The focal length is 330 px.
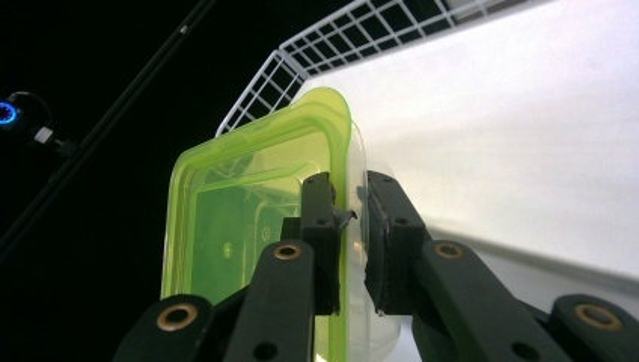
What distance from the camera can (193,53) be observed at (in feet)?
3.620

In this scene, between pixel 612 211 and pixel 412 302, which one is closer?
pixel 412 302

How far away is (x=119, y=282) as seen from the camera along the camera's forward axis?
106.8cm

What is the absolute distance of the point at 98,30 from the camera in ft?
3.192

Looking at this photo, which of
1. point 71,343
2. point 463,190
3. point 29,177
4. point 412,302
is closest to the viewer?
point 412,302

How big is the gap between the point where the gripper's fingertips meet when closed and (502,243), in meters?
0.063

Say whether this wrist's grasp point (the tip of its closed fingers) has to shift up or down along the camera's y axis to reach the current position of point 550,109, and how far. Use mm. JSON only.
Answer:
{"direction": "up", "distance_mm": 37}

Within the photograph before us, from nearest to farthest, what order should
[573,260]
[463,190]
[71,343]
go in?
[573,260]
[463,190]
[71,343]

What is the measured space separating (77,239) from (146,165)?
0.297 metres

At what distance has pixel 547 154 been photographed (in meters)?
0.129

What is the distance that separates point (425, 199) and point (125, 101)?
43.60 inches

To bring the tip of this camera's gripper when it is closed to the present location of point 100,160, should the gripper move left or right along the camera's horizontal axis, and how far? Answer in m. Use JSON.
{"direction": "left", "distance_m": 0.680}

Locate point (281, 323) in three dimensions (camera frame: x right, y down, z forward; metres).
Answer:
(-0.006, 0.023, 0.053)

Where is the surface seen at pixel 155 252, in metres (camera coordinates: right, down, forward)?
(-0.558, 0.247, 1.118)

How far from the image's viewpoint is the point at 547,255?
0.110 meters

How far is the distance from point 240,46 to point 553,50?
1.180 m

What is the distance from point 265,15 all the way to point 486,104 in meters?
1.226

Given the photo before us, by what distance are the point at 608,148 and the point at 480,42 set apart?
0.112 m

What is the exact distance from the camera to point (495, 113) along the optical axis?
0.527 ft

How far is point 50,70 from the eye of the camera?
0.930 metres

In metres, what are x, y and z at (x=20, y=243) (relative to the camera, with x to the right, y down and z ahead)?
(-0.843, 0.178, 0.919)

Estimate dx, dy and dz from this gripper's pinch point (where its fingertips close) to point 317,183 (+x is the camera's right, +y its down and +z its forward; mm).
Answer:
(-9, -6, -7)

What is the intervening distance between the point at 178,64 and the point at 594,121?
3.852 ft

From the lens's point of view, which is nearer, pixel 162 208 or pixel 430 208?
pixel 430 208

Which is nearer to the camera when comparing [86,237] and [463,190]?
[463,190]

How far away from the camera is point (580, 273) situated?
0.103 meters

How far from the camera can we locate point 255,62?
4.010 feet
